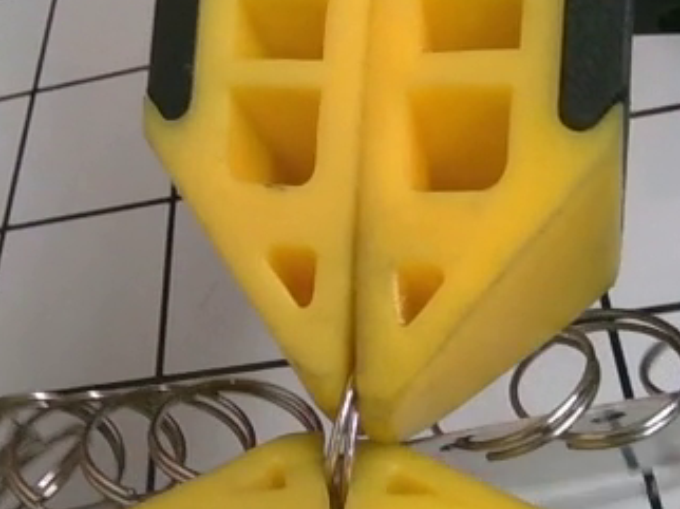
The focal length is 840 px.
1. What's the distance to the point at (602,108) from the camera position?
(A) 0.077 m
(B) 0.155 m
A
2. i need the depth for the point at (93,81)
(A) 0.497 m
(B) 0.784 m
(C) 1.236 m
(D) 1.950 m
A
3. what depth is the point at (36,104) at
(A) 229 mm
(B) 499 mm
B
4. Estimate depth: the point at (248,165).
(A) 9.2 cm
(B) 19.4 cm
A
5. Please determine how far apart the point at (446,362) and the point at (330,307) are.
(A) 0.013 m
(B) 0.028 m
A
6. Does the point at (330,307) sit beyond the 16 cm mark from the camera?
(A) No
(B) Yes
A
